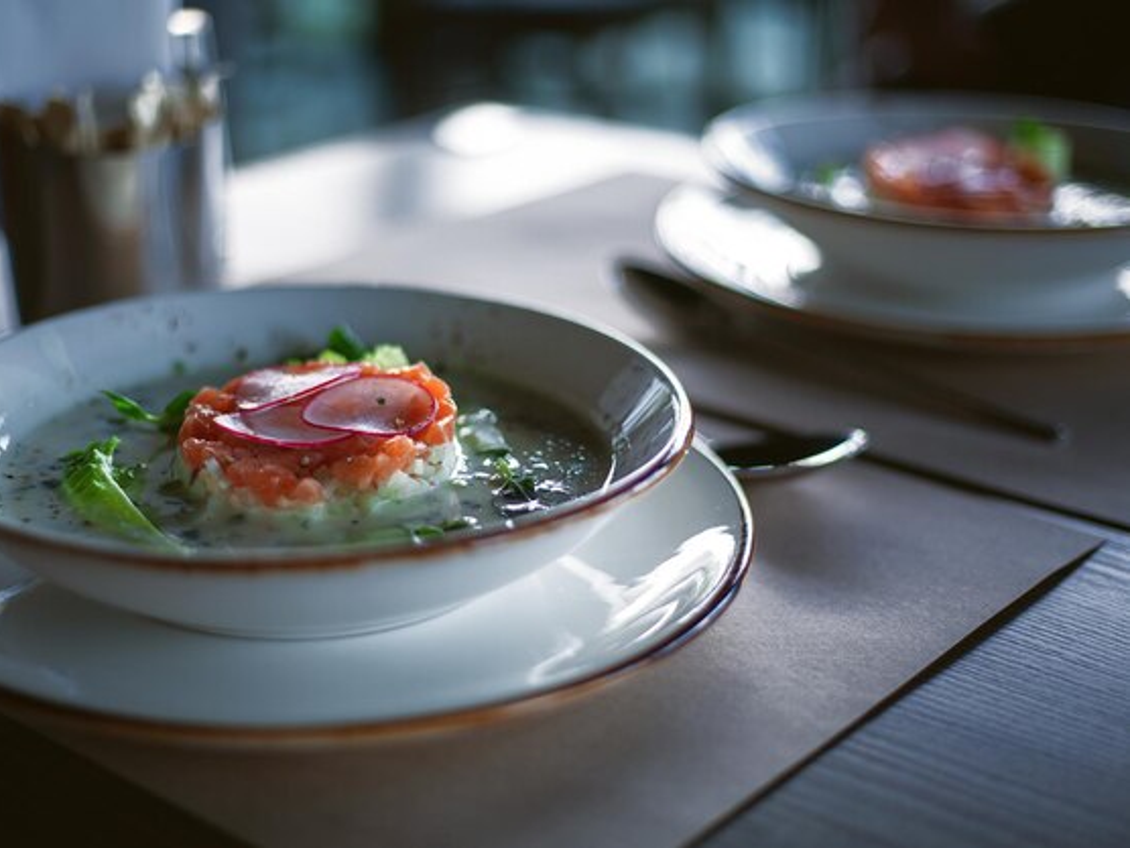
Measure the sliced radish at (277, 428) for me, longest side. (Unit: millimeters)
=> 40
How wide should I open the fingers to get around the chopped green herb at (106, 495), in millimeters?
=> 20
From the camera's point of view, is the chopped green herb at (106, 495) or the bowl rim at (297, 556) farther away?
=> chopped green herb
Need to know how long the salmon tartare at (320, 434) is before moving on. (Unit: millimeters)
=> 80
